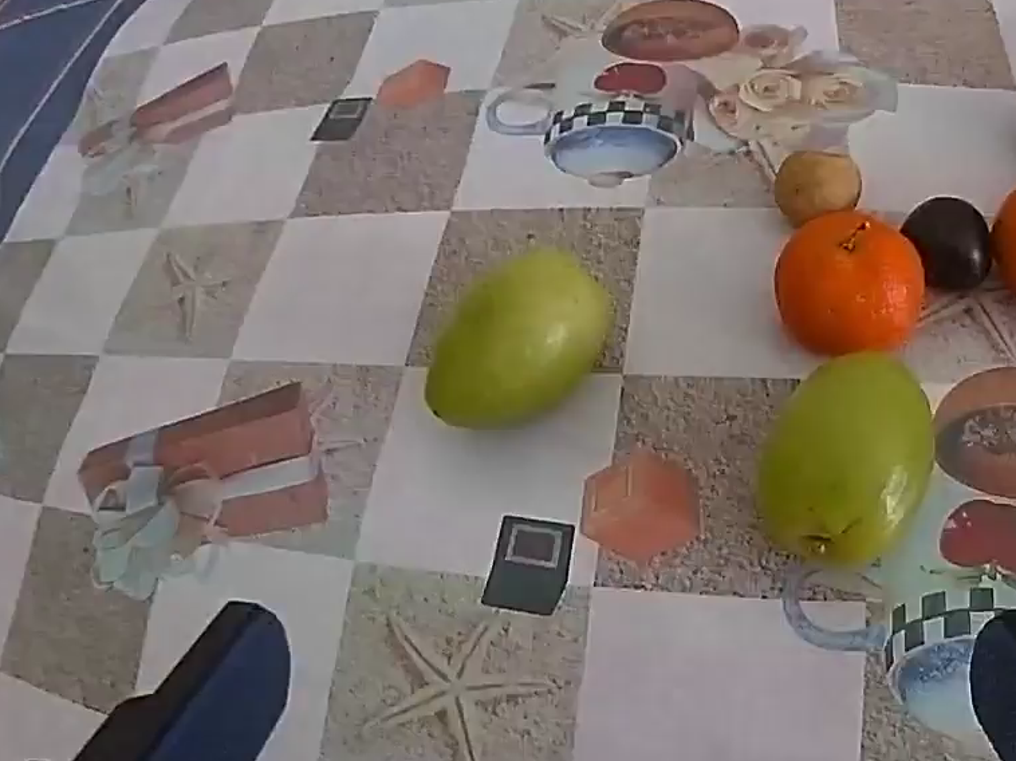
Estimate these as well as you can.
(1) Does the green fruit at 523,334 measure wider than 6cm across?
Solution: No
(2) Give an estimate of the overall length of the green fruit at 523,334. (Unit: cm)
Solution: 5.3cm
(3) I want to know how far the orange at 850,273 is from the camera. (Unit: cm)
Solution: 19.9cm
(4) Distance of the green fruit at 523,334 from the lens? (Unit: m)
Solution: 0.202m
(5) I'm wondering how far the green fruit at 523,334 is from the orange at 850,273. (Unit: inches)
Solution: 3.2in
